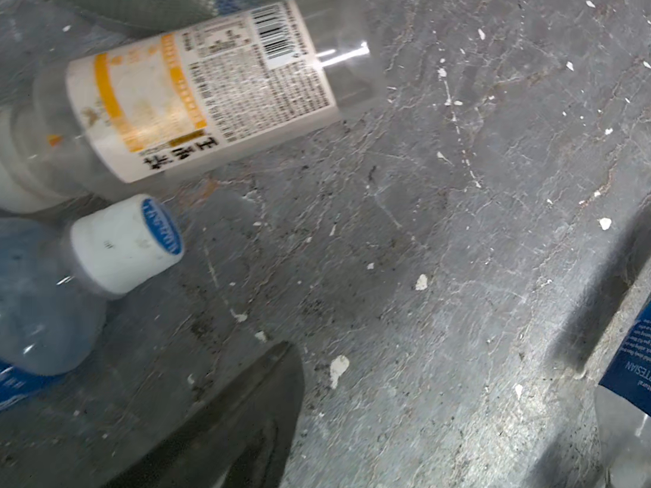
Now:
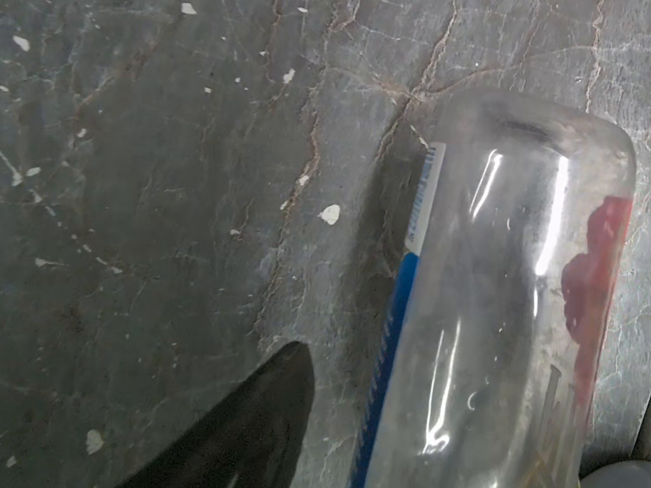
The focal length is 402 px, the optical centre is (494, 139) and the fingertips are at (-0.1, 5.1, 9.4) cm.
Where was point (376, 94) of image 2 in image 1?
out of view
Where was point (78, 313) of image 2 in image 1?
[447, 197]
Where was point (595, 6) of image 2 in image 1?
out of view
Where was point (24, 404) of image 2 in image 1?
[394, 233]
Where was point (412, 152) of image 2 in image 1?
out of view
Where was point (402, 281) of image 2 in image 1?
out of view
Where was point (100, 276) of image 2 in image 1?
[467, 183]
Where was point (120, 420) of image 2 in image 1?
[442, 278]
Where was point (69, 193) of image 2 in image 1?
[471, 126]
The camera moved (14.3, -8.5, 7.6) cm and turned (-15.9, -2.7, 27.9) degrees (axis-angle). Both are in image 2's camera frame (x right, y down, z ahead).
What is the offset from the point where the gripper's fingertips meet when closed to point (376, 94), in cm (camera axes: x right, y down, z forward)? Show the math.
In image 1: out of view, so can't triangulate
Estimated depth ~ 16.8 cm
Right of the camera = (x - centre x) * depth / focal length = (376 - 494) * 16.8 / 402 = -4.9 cm
Down from the camera = (y - centre y) * depth / focal length = (94 - 139) * 16.8 / 402 = -1.9 cm
From the fingertips = (right, down, depth) - fingertips = (-4.9, -1.9, 16.8) - (-0.1, 5.1, 9.4) = (-4.8, -7.0, 7.4) cm
Would the fingertips close on that exact spot? no
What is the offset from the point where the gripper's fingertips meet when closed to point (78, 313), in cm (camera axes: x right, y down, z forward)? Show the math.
In image 1: (447, 197)
Lens distortion: small
Corrected for the turn = (447, 197) rotated by (15.9, 2.7, -27.9) degrees = (471, 100)
Parallax in x = 471 - 78 = 393 px
Pixels from centre = 471 - 494 = -23 px
Depth = (focal length * move right - pixels from centre * move ahead) / parallax = (402 * 14.3 - (-23) * 7.6) / 393 = (5748.6 - (-174.8)) / 393 = 5923.4 / 393 = 15.1 cm
Right of the camera ~ -15.7 cm
Down from the camera ~ 6.2 cm
From the fingertips = (right, down, depth) - fingertips = (-15.7, 6.2, 15.1) - (-0.1, 5.1, 9.4) = (-15.6, 1.1, 5.7) cm
Would the fingertips close on that exact spot? no
